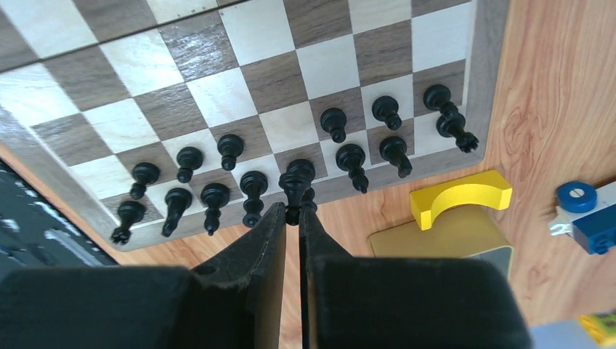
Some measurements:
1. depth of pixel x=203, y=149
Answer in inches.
7.6
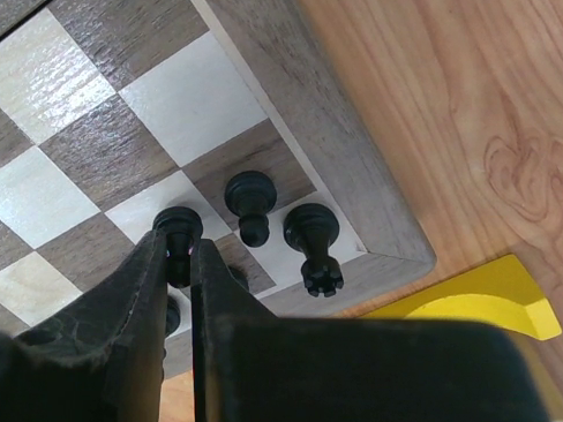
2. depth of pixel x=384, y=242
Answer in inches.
6.8
